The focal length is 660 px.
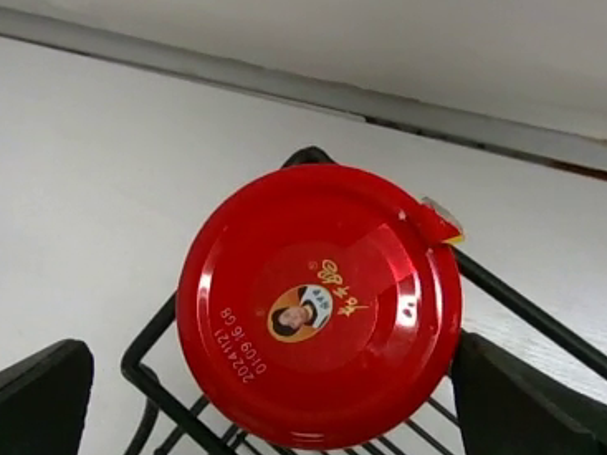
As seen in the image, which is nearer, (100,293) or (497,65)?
(497,65)

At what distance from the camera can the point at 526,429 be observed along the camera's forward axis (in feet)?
0.33

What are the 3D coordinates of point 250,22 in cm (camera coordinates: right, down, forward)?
(-3.5, -13.5, 43.8)

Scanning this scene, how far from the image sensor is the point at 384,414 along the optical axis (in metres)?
0.14

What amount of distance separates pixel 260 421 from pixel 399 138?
0.33 meters

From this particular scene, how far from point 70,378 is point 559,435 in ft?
0.31

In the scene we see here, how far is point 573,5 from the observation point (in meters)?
0.33

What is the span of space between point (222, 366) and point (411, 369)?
4.2 centimetres

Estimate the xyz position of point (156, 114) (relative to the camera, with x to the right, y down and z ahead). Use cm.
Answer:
(-10.8, -8.2, 48.4)

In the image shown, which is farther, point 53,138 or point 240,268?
point 53,138

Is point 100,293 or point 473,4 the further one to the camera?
point 100,293

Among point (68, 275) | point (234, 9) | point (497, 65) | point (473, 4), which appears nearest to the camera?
point (473, 4)

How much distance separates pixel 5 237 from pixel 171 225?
0.419 feet

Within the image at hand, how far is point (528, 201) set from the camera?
427 mm

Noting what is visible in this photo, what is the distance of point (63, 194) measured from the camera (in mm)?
478

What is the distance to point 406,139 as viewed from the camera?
1.477 feet

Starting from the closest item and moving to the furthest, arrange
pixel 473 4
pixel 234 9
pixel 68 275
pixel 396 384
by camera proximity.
pixel 396 384, pixel 473 4, pixel 234 9, pixel 68 275

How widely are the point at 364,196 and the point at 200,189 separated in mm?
324

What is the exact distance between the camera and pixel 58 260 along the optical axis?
46.4 cm

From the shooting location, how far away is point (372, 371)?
0.462 feet

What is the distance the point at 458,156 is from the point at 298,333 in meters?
0.32

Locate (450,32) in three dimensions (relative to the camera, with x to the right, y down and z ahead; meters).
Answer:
(0.083, -0.111, 0.379)

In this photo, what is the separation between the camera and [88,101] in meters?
0.50
